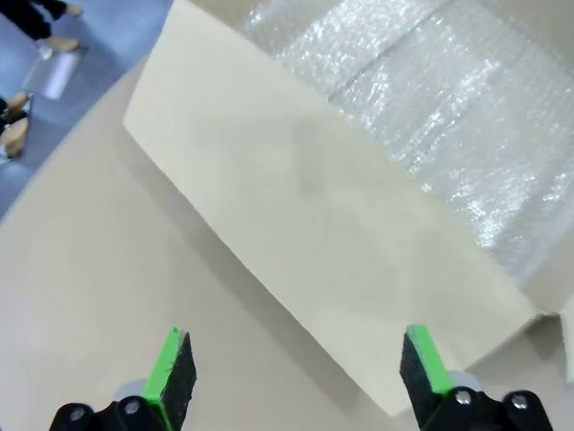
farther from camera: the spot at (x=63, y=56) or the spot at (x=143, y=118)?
spot at (x=63, y=56)

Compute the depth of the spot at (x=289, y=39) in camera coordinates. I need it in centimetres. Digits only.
33.5

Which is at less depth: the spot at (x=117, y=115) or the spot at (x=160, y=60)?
spot at (x=160, y=60)

